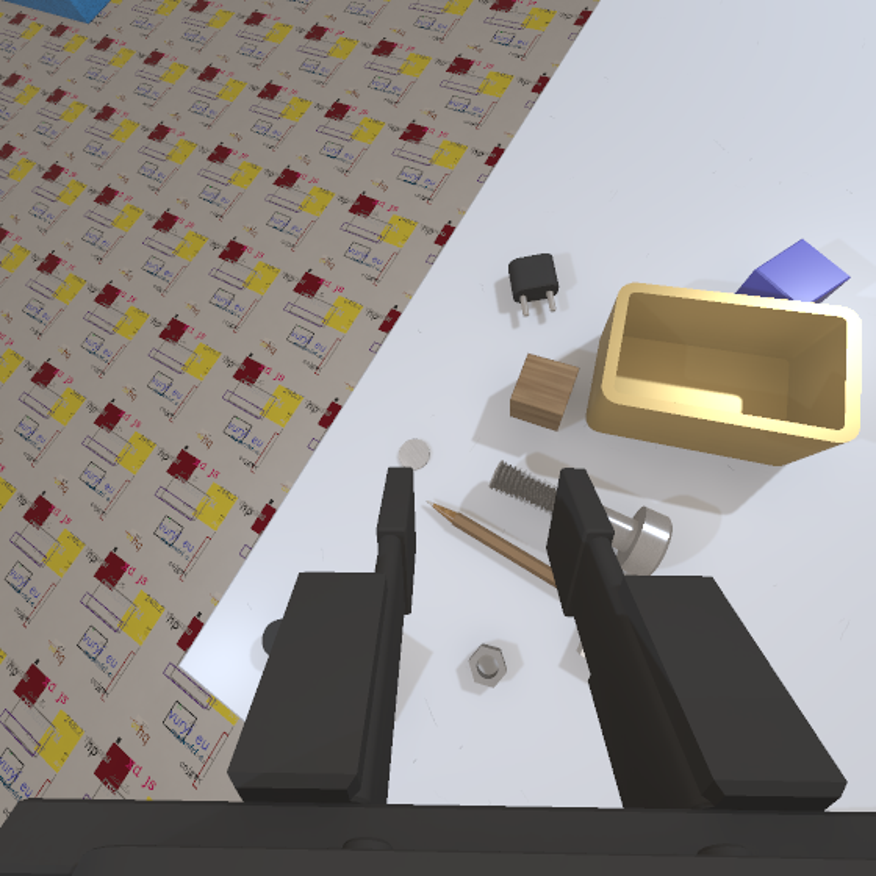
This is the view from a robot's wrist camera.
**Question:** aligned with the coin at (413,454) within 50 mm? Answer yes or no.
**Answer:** No

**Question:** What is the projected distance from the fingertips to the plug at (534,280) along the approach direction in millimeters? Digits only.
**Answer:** 236

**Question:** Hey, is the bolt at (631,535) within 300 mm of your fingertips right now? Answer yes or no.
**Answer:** Yes

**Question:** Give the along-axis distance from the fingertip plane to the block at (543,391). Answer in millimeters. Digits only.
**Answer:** 158

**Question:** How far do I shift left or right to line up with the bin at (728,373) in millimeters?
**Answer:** right: 175

